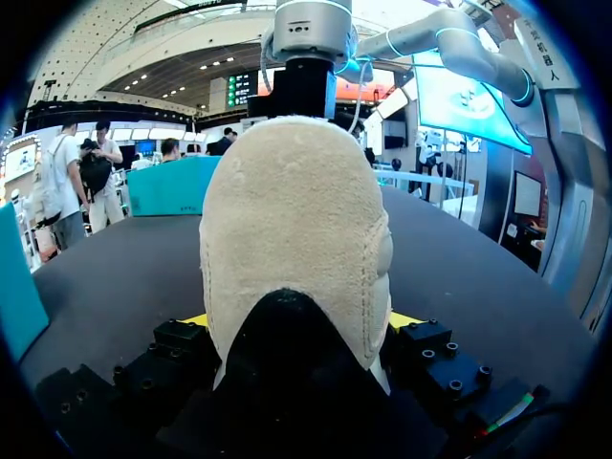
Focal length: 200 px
How far into the scene is point (382, 293), counting from the camera in centimetres?
6

Is the gap between the camera and point (454, 174) smaller than 160 cm? (Y/N)
N

How far does point (177, 118) lie from the point of view of this shot in centimetres?
552

Which is the far one, point (239, 67) or point (360, 181)?
point (239, 67)

